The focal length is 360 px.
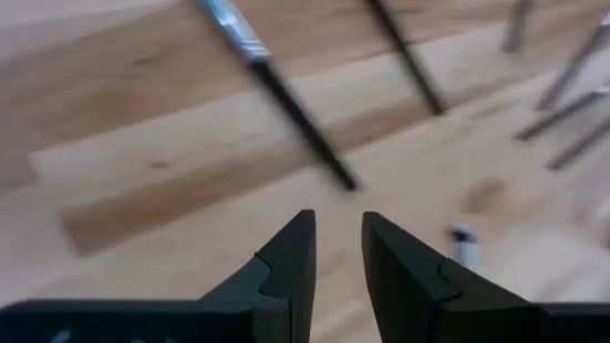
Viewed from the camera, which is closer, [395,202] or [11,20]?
[11,20]

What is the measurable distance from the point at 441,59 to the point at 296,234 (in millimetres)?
175

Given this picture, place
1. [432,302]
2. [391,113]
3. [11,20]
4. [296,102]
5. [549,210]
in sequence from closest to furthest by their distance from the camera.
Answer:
[432,302], [11,20], [296,102], [391,113], [549,210]

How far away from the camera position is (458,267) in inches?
2.79

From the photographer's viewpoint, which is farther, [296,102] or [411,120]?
[411,120]

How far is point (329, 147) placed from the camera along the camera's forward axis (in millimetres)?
184

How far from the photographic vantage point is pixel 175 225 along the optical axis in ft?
0.514

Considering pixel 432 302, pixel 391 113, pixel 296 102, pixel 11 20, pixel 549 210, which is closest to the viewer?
pixel 432 302

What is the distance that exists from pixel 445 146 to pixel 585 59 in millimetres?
167

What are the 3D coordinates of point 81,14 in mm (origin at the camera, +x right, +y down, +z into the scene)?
(-84, -59, 134)

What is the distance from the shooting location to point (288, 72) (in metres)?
0.172

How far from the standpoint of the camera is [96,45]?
0.449 feet

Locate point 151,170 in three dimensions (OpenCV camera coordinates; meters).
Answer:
(-0.064, 0.000, 0.150)

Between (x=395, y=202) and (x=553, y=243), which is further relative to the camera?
(x=553, y=243)

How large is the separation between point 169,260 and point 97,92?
2.96 inches

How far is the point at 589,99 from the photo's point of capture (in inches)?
11.31

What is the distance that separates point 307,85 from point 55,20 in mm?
104

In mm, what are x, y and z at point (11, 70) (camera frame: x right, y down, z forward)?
(-104, -36, 127)

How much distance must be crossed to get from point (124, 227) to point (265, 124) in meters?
0.075

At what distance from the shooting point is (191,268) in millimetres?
161

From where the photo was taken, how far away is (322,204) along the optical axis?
0.188 m

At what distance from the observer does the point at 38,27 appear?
5.06 inches

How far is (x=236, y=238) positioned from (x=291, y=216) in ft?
0.096
